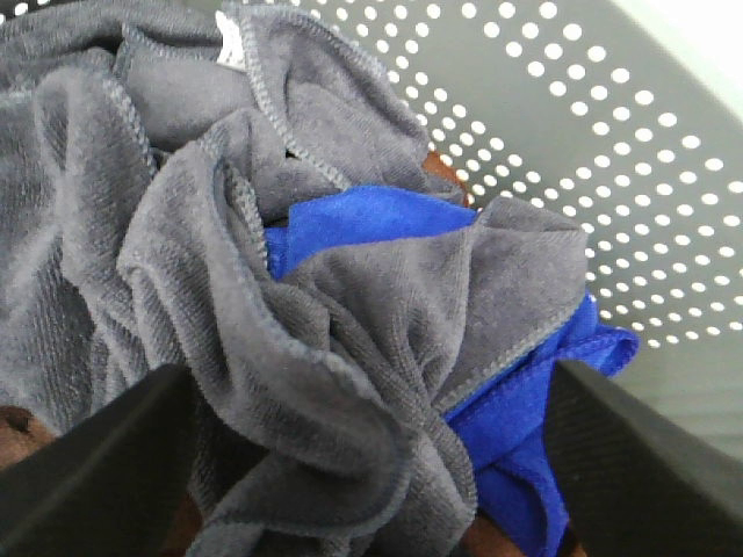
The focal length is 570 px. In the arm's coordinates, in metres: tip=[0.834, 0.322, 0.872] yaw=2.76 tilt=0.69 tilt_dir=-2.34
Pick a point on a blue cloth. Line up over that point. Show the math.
Blue cloth: at (499, 420)
Spot straight below the gripper: (350, 404)
Error right in the image: about 0.075 m
Error up in the image: about -0.004 m
Image right, in the arm's axes = (cos(yaw), sin(yaw)) = (cos(2.76), sin(2.76)) = (-0.928, 0.372)
Image up, in the arm's axes = (-sin(yaw), cos(yaw)) = (-0.372, -0.928)
Move = error right * image right + error up * image up = 0.075 * (-0.928, 0.372) + (-0.004) * (-0.372, -0.928) = (-0.068, 0.032) m
New position = tip + move = (0.834, 0.322) + (-0.068, 0.032) = (0.766, 0.354) m
Distance to move = sqrt((-0.068)^2 + 0.032^2) = 0.075 m
Lined up already (within 0.02 m)? 0.075 >= 0.02, so no
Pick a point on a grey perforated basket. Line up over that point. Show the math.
Grey perforated basket: at (558, 109)
Spot straight below the gripper: (350, 404)
Error right in the image: about 0.083 m
Error up in the image: about 0.104 m
Image right, in the arm's axes = (cos(yaw), sin(yaw)) = (cos(2.76), sin(2.76)) = (-0.928, 0.372)
Image up, in the arm's axes = (-sin(yaw), cos(yaw)) = (-0.372, -0.928)
Move = error right * image right + error up * image up = 0.083 * (-0.928, 0.372) + 0.104 * (-0.372, -0.928) = (-0.116, -0.066) m
New position = tip + move = (0.834, 0.322) + (-0.116, -0.066) = (0.718, 0.256) m
Distance to move = sqrt((-0.116)^2 + (-0.066)^2) = 0.133 m
Lined up already (within 0.02 m)? 0.133 >= 0.02, so no
